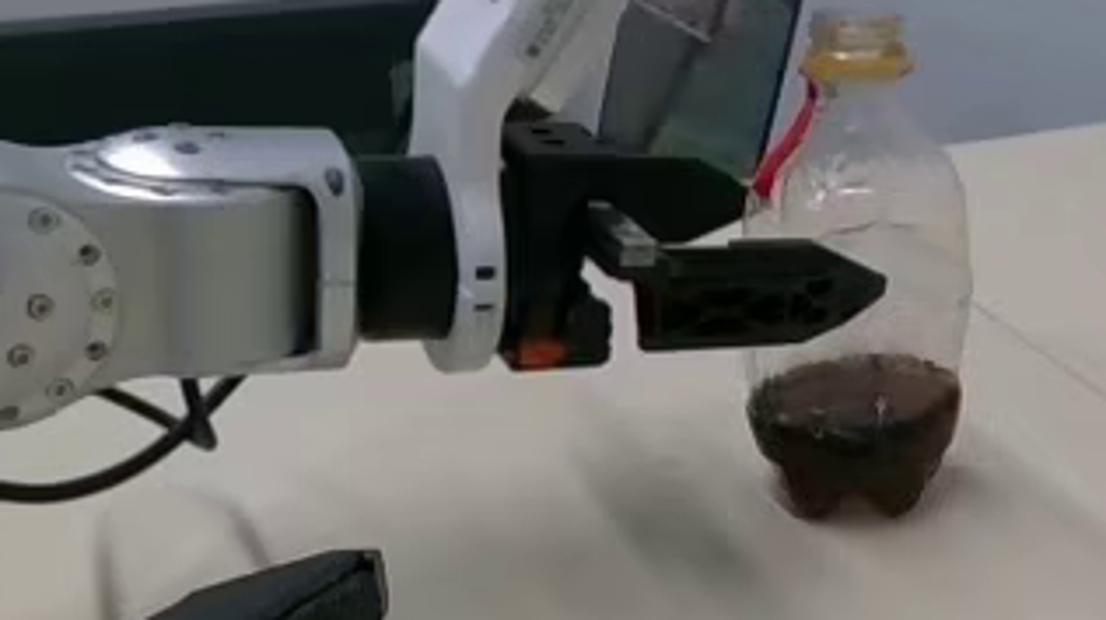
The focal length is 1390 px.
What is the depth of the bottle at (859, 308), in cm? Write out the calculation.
Actual size ≈ 14.5 cm
Endpoints: (854, 15), (863, 498)
Size in the image = √((863 − 854)² + (498 − 15)²) = 483 px
Distance from the camera = focal length × actual size / size in the image = 1390 × 14.5 / 483 = 41.7 cm
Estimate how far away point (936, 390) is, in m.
0.429
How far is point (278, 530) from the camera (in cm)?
43.2
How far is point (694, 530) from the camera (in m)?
0.434
